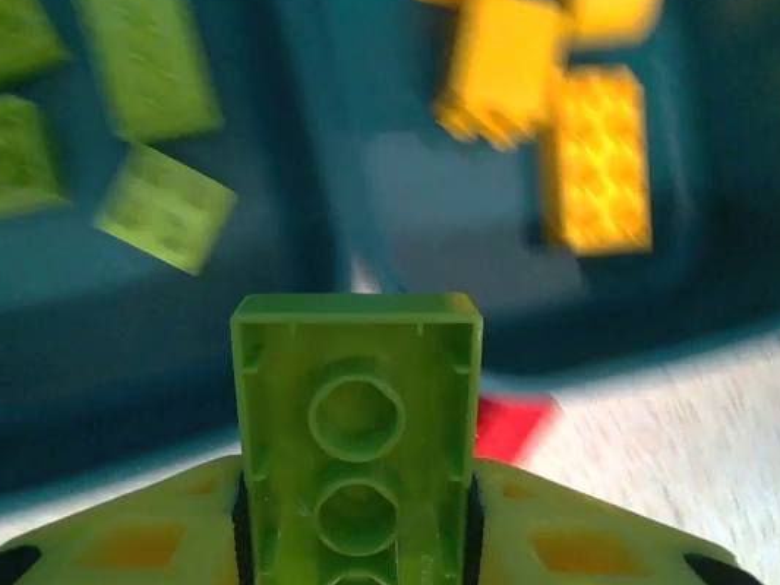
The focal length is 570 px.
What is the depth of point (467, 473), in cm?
7.5
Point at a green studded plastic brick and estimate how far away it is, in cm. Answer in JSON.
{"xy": [359, 383], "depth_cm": 7.5}
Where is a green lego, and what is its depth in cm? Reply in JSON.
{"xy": [164, 208], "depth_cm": 18.8}
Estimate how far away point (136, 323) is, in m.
0.204
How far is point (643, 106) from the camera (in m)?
0.230
